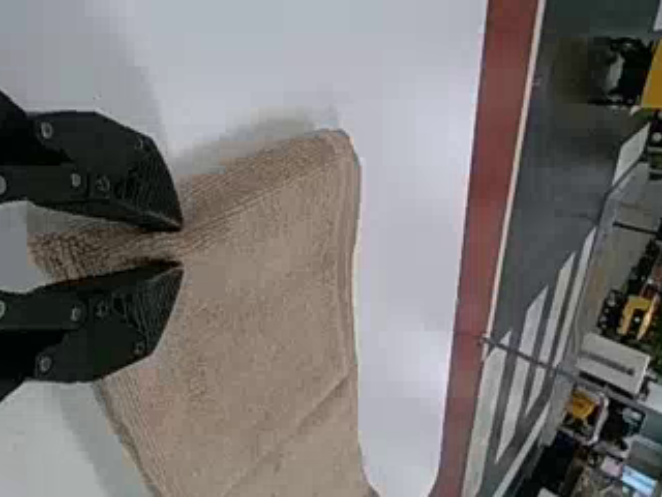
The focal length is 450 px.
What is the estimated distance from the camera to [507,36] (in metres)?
2.346

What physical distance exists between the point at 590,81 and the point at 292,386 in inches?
171.68

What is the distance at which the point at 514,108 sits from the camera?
268.6 centimetres

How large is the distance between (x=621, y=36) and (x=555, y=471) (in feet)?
21.666

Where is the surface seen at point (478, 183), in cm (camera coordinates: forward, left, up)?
(261.3, -86.6, 38.2)

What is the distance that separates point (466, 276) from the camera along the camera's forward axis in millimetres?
2884

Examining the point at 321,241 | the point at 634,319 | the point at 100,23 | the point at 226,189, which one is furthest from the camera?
the point at 634,319

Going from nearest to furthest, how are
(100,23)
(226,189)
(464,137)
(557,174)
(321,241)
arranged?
(100,23)
(226,189)
(321,241)
(464,137)
(557,174)

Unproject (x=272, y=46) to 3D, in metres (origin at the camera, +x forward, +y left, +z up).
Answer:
(0.242, 0.032, 0.110)

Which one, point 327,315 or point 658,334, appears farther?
point 658,334

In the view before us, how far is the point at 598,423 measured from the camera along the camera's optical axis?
692.7 centimetres

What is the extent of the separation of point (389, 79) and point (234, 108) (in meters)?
0.137

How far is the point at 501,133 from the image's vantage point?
2.642 meters

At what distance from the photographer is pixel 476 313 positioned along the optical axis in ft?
10.584

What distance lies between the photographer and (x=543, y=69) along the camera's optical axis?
284.3 cm

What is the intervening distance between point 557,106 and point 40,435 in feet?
12.287

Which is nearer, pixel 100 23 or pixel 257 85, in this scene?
pixel 100 23

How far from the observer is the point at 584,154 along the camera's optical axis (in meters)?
4.259

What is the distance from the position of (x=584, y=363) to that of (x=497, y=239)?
4.756 metres

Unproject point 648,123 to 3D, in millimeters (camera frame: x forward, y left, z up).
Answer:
(6539, -4708, 1857)

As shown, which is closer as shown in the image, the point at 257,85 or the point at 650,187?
the point at 257,85

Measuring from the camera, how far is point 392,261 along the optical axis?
40.0cm

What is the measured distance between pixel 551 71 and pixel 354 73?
325.0 centimetres
